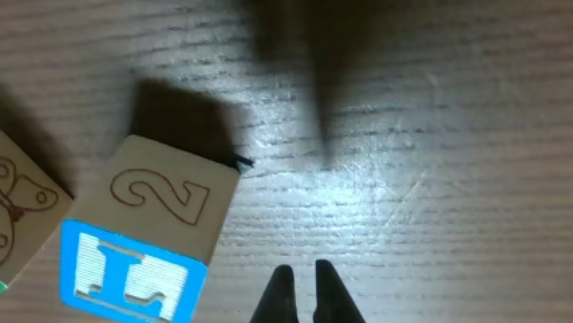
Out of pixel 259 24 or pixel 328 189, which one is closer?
pixel 259 24

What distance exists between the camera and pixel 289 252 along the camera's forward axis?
12.8 cm

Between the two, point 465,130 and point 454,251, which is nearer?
point 465,130

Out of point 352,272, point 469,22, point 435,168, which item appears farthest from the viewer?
point 352,272

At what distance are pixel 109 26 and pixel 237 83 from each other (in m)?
0.030

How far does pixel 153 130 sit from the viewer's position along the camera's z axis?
107mm

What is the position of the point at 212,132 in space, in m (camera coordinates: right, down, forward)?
(-0.018, -0.007, 0.105)

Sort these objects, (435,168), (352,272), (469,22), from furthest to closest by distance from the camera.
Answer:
(352,272) > (435,168) > (469,22)

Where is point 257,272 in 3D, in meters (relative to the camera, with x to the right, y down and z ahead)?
(-0.009, 0.034, 0.135)

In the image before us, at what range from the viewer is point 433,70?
9.1 centimetres

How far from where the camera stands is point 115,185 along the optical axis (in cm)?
9.4

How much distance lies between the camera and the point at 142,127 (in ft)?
0.349

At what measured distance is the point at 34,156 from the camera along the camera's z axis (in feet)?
0.377

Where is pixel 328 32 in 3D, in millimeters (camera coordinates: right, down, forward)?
(9, -26, 88)

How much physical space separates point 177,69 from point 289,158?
0.112 ft

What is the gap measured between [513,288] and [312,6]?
0.102 m

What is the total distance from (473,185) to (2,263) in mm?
113

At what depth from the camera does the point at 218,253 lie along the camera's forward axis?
0.131 m

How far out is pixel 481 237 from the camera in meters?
0.118

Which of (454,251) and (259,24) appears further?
(454,251)

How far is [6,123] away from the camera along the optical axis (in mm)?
109

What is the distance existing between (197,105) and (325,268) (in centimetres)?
4.7

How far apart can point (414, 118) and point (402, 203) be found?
1.00 inches
